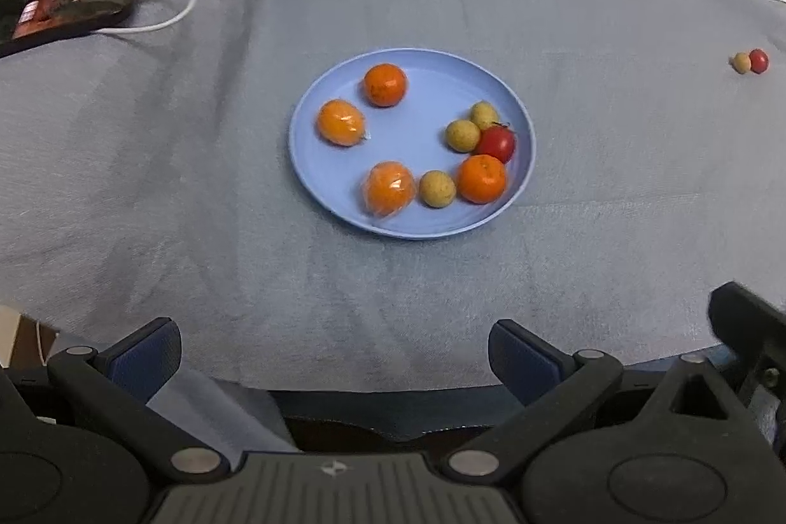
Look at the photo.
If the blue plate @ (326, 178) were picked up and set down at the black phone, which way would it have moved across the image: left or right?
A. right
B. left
B
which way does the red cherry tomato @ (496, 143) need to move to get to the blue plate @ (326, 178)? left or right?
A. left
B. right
A
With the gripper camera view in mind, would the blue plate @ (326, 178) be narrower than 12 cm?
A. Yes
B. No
B
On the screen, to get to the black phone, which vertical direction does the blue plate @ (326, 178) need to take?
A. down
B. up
B
